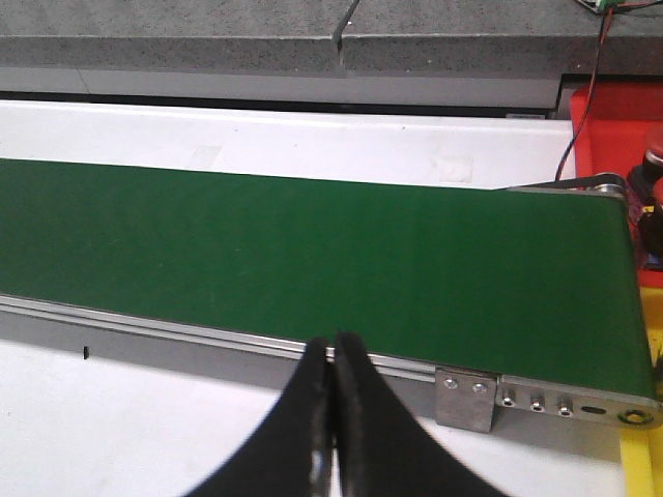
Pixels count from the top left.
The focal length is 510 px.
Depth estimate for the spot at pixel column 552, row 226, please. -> Approximately 13 in.
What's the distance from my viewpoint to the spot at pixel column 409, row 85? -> I'd estimate 22 in.
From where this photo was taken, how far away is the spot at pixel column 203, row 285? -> The spot at pixel column 203, row 285 sits about 14 in away.
